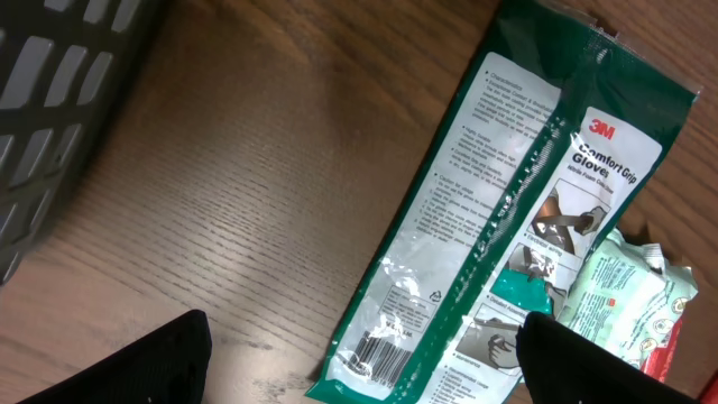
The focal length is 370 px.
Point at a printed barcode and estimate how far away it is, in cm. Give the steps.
Location: (379, 359)
Opposite edges: (356, 349), (400, 370)
Size in the image = sqrt((400 - 356)^2 + (370 - 349)^2) = 49 px
Real size: about 3.5 cm
Depth = focal length * real size / size in the image = 370 * 3.5 / 49 = 26.4 cm
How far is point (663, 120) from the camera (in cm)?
22.2
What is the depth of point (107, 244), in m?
0.230
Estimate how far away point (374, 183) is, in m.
0.237
